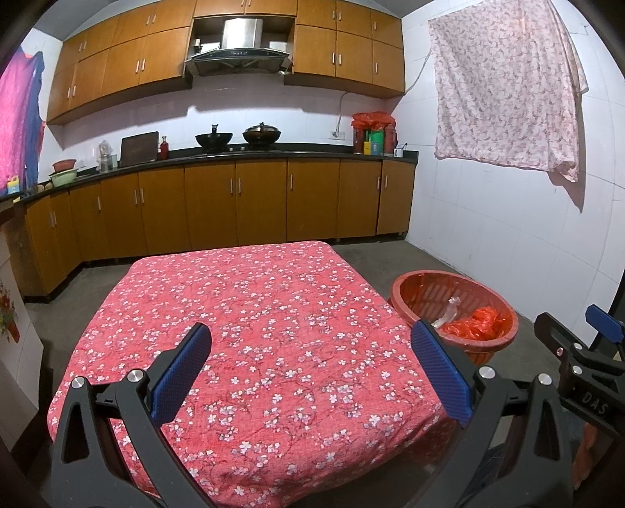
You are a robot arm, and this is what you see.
Order the spot at (340, 329) and the spot at (257, 90) by distance to the camera: which is closest?
Answer: the spot at (340, 329)
Tell me the distance from the camera to the spot at (340, 245).
Answer: 2018 millimetres
Give me the range from the camera to the spot at (503, 330).
Answer: 338 millimetres
distance camera the spot at (179, 270)
Answer: 500 millimetres
Please report the distance between the lens and the spot at (413, 139).
Answer: 1888 millimetres
